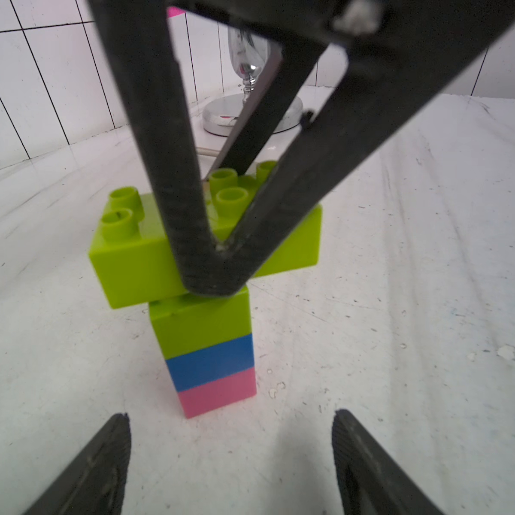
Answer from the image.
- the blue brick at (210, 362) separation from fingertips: 18 mm
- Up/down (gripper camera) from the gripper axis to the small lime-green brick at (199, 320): up
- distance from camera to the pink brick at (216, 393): 111 mm
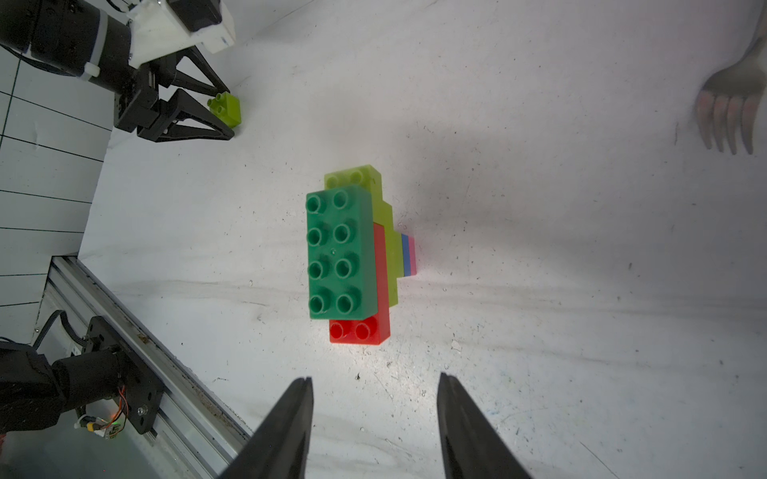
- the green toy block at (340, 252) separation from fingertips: 64 mm
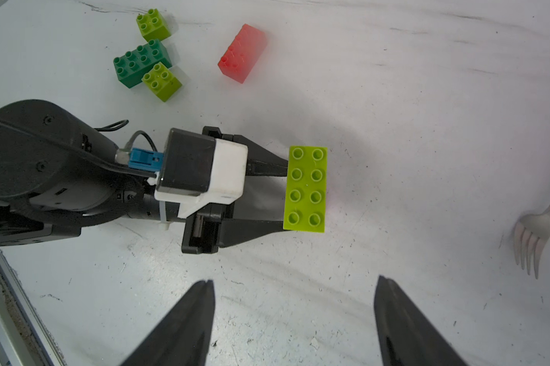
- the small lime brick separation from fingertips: 305 mm
